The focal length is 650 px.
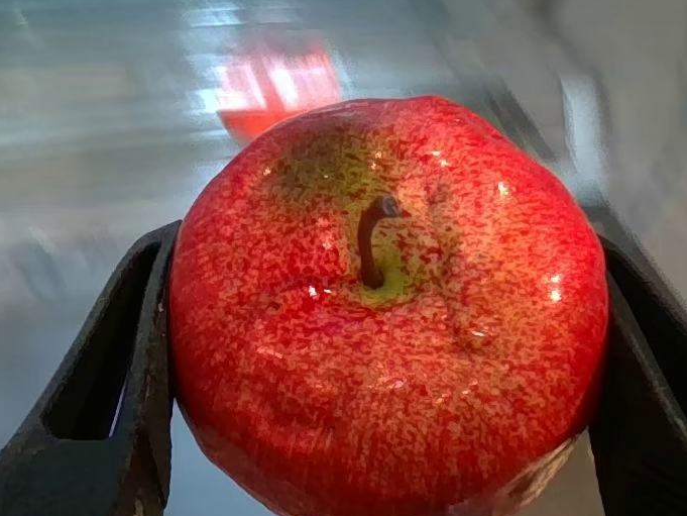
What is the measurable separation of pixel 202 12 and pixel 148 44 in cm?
5.3

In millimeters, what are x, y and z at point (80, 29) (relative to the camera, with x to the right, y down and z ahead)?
(-206, -177, 504)

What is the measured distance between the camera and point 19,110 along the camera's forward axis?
0.484 meters

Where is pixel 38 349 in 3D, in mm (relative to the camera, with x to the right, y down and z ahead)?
(-284, 85, 597)

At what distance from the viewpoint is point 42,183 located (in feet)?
1.381

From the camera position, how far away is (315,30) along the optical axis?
549 millimetres

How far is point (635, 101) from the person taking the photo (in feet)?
1.312

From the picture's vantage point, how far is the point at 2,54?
0.485 metres

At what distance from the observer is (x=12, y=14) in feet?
1.599

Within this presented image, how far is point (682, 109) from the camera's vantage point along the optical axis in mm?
361

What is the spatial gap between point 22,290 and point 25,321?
44 millimetres

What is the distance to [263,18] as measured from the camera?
0.545 meters

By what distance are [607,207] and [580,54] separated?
0.343ft

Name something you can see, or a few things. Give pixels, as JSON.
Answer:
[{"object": "red apple", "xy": [387, 314]}]
